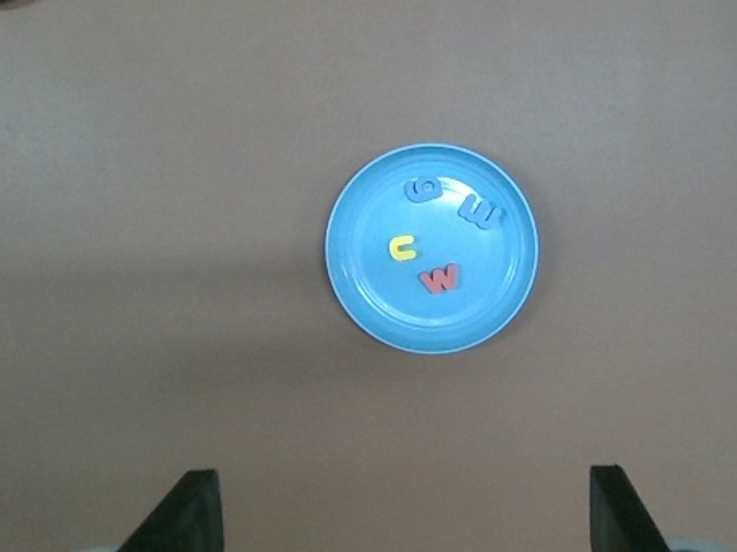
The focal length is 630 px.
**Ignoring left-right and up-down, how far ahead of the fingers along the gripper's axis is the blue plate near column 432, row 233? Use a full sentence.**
The approach depth from the fingertips to the blue plate near column 432, row 233 is about 44.0 cm.

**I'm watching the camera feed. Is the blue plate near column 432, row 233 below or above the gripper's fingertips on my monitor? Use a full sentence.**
The blue plate near column 432, row 233 appears above the gripper's fingertips in the picture.

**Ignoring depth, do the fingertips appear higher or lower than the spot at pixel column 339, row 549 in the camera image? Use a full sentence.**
The fingertips are higher in the camera image.

